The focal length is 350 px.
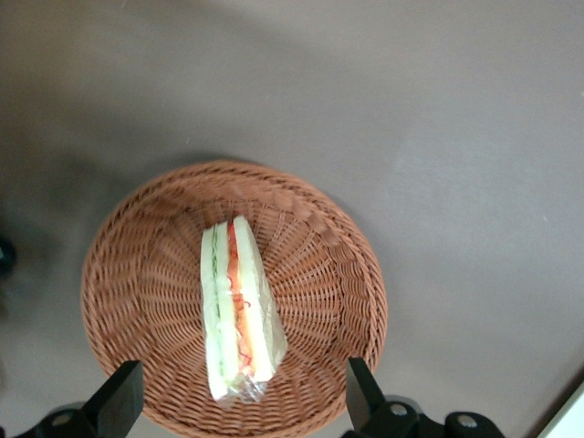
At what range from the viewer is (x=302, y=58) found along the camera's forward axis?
335 millimetres

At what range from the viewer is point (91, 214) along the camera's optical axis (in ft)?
1.226

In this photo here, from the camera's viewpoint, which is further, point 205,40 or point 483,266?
point 483,266

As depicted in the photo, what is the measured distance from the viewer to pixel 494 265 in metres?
0.370

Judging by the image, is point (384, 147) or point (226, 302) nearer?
point (226, 302)

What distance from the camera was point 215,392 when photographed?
26.5 cm

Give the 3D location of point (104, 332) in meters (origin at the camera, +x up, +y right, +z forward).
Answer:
(-0.108, -0.188, 0.348)

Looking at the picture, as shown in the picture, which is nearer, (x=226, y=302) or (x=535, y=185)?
(x=226, y=302)

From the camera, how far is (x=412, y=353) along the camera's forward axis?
394mm

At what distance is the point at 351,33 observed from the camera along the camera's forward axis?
32.9 centimetres

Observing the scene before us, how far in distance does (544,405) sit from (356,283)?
27.8cm

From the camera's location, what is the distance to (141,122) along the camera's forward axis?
1.155ft

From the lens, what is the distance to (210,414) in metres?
0.376

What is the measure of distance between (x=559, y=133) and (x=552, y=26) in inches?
3.80

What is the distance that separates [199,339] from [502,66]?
407mm

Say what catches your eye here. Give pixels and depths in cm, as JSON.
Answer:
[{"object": "basket", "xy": [138, 292], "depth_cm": 37.6}, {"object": "sandwich", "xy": [235, 309], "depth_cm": 28.5}]

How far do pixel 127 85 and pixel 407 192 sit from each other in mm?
297

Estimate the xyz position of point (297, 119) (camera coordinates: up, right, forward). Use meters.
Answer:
(0.102, 0.002, 0.346)
